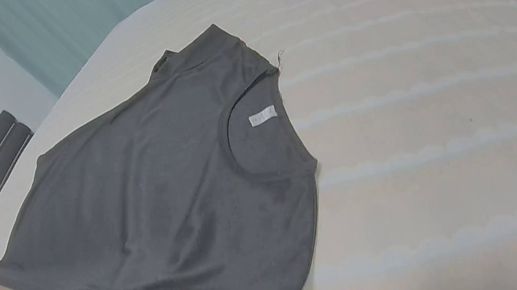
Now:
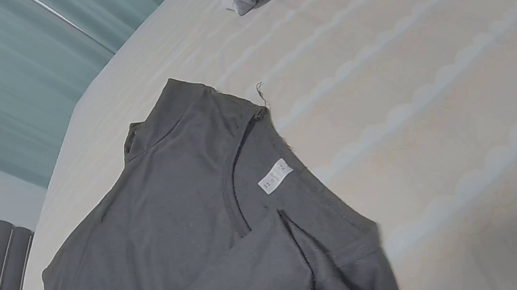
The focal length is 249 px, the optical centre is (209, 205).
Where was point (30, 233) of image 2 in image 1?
[29, 132]
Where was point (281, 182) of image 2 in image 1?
[265, 120]
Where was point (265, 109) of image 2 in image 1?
[277, 70]
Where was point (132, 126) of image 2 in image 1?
[166, 53]
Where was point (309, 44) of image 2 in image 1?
[332, 36]
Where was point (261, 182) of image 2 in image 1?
[251, 118]
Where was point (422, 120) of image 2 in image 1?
[385, 110]
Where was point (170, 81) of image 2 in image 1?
[212, 27]
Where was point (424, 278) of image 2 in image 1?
[339, 208]
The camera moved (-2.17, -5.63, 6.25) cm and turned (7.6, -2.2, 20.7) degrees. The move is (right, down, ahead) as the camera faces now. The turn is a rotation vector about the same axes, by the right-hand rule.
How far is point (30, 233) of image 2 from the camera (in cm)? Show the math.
In image 1: (29, 132)
Lens distortion: too large to triangulate
Depth ≈ 202.6 cm
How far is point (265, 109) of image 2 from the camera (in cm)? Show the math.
In image 1: (277, 70)
Lens distortion: too large to triangulate
Depth ≈ 25.7 cm
